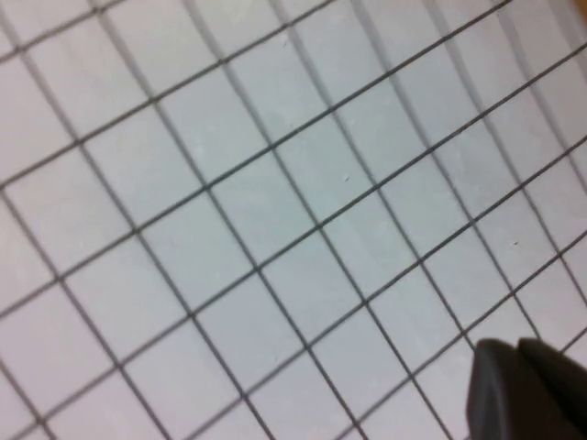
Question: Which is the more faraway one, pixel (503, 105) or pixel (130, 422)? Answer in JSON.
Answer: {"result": "pixel (503, 105)"}

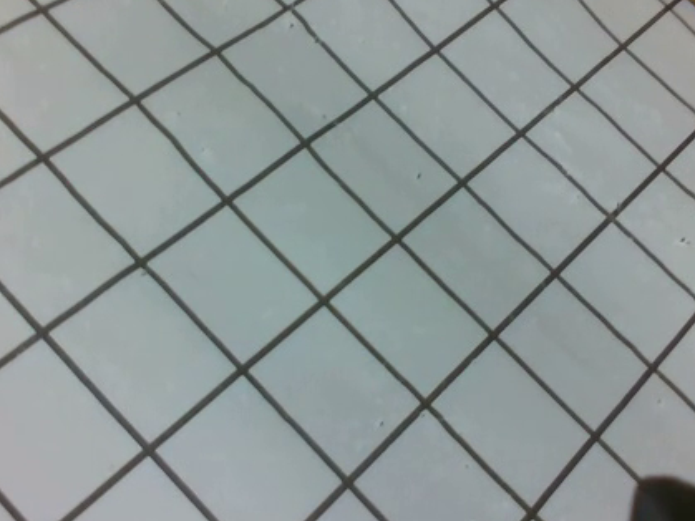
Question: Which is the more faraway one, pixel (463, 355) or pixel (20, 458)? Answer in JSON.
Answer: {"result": "pixel (463, 355)"}

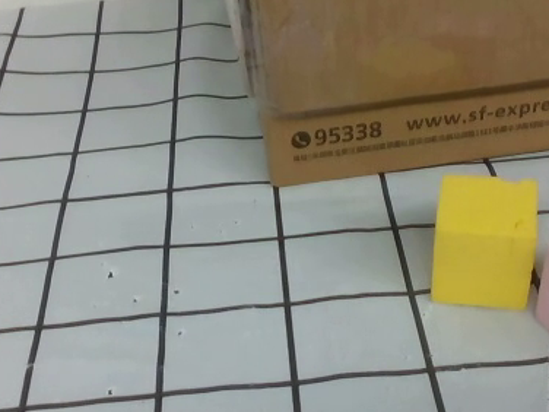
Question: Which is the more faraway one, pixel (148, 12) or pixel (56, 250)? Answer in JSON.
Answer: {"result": "pixel (148, 12)"}

